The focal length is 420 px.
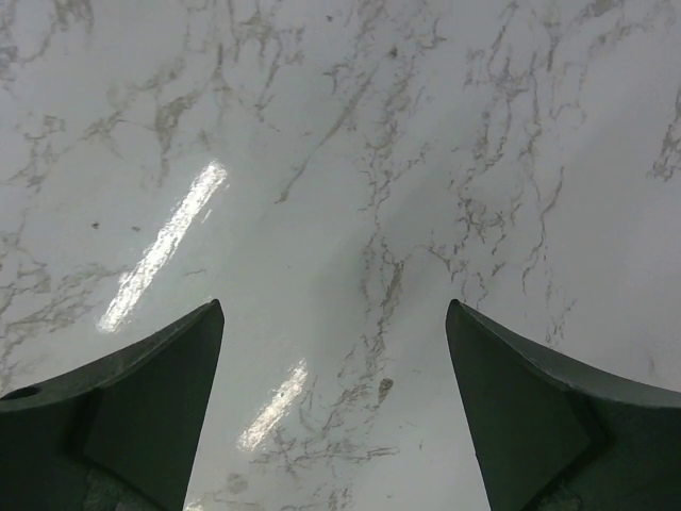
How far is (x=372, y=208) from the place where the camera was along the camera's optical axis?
22.4 centimetres

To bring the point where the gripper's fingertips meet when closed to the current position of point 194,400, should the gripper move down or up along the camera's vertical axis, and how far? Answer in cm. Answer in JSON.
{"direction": "down", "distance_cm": 2.2}

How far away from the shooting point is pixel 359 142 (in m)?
0.219

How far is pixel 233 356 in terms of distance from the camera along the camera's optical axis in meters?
0.236

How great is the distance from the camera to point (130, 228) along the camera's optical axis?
0.747ft

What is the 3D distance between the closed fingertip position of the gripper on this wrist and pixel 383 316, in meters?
0.087

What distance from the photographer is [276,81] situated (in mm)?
216

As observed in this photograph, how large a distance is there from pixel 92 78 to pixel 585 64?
258 mm

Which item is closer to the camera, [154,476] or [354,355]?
[154,476]

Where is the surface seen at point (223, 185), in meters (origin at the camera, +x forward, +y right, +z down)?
(0.224, -0.062, -0.038)

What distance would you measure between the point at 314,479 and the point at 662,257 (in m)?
0.232

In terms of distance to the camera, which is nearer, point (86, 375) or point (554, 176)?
point (86, 375)

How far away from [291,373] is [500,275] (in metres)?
0.129

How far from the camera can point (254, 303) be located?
0.232 metres

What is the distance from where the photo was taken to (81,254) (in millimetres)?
230

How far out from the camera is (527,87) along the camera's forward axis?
214 millimetres

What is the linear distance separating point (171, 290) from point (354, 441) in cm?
13.6

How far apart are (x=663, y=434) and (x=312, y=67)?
0.210 m

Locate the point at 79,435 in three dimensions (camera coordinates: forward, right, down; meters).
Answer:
(0.069, -0.043, 0.030)

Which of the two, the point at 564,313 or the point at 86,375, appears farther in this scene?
the point at 564,313

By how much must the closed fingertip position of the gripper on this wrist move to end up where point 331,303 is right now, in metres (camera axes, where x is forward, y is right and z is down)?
(0.082, -0.002, 0.006)

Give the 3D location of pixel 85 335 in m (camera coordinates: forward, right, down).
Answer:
(0.236, -0.145, 0.046)

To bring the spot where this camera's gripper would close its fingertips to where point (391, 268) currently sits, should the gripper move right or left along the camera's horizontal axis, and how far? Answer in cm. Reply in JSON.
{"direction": "right", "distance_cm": 3.0}

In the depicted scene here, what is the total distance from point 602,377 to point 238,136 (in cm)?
19.4

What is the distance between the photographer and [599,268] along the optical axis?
0.225m
